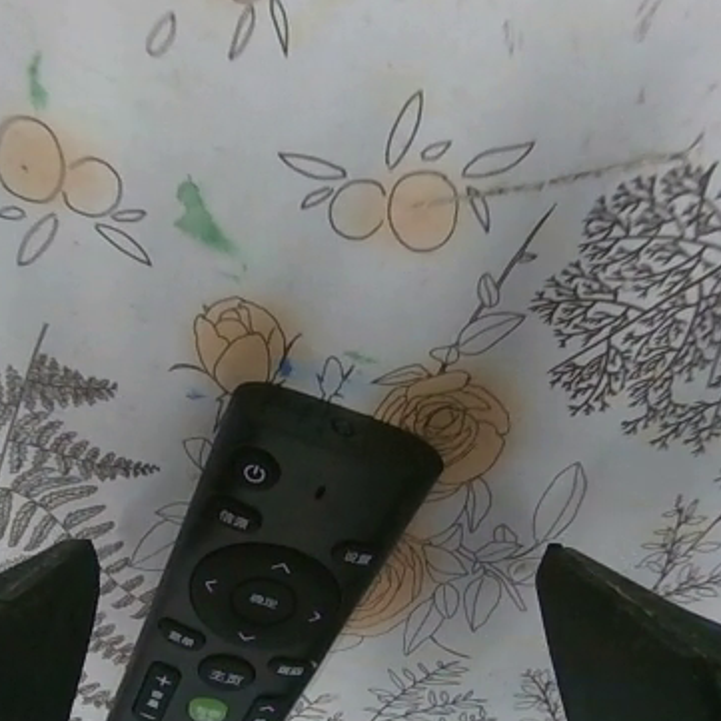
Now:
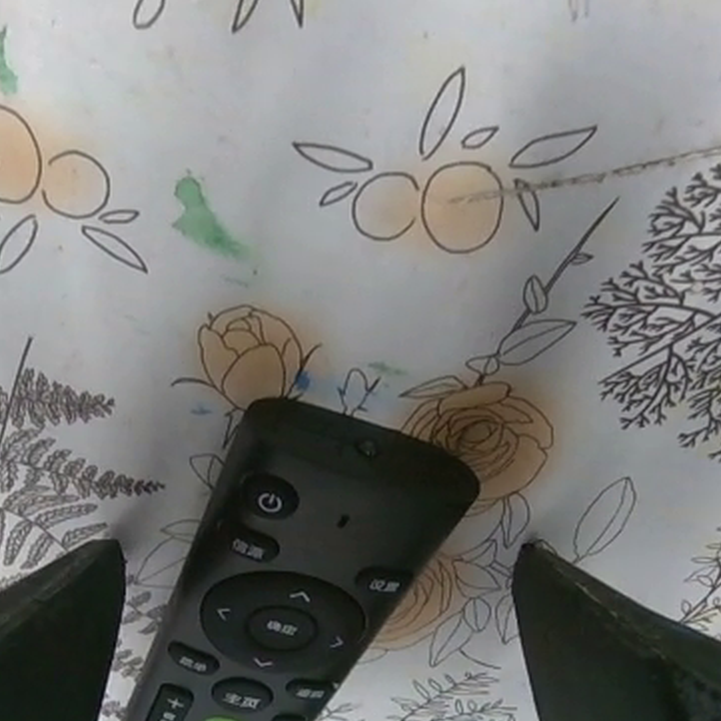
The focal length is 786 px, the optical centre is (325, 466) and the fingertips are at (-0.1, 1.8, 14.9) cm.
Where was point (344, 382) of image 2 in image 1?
[322, 369]
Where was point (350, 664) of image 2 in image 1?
[327, 642]
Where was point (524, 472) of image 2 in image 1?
[485, 457]
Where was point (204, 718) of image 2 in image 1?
[190, 697]
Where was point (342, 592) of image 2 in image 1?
[319, 564]
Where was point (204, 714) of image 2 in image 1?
[190, 693]
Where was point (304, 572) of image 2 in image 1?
[285, 543]
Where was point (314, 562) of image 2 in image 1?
[294, 533]
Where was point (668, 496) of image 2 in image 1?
[615, 482]
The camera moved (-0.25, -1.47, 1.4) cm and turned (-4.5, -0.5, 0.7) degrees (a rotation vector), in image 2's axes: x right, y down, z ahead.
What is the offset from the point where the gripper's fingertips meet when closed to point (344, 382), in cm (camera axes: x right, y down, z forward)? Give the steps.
Same point in image 1: (322, 369)
Lens distortion: small
With the camera's turn undone = (322, 369) rotated by (4.5, 0.5, -0.7) degrees = (327, 306)
Shift in y = 306 - 382 = -76 px
Pixels from centre = 306 - 466 = -160 px
Depth = (focal length * move down - pixels from centre * move ahead) / shift = (786 * (-1.47) - (-160) * 1.4) / (-76) = (-1155.42 - (-224)) / (-76) = -931.42 / (-76) = 12.3 cm
Right of the camera = (x - centre x) * depth / focal length = (344 - 325) * 12.3 / 786 = 0.3 cm
Down from the camera = (y - centre y) * depth / focal length = (382 - 466) * 12.3 / 786 = -1.3 cm
Offset = (right, down, depth) - fingertips = (0.3, -1.3, 12.3) - (-0.1, 1.8, 14.9) = (0.4, -3.1, -2.6) cm
Between the fingers? no
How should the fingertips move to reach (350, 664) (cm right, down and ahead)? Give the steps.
Same point in image 1: (327, 642)
Lens distortion: small
With the camera's turn undone = (327, 642) rotated by (4.5, 0.5, -0.7) degrees = (336, 578)
Shift in y = 578 - 664 = -86 px
Pixels from centre = 578 - 466 = 112 px
Depth = (focal length * move down - pixels from centre * move ahead) / shift = (786 * (-1.47) - 112 * 1.4) / (-86) = (-1155.42 - 156.8) / (-86) = -1312.22 / (-86) = 15.3 cm
Right of the camera = (x - centre x) * depth / focal length = (350 - 325) * 15.3 / 786 = 0.5 cm
Down from the camera = (y - centre y) * depth / focal length = (664 - 466) * 15.3 / 786 = 3.9 cm
Offset = (right, down, depth) - fingertips = (0.5, 3.9, 15.3) - (-0.1, 1.8, 14.9) = (0.6, 2.1, 0.4) cm
Between the fingers? maybe
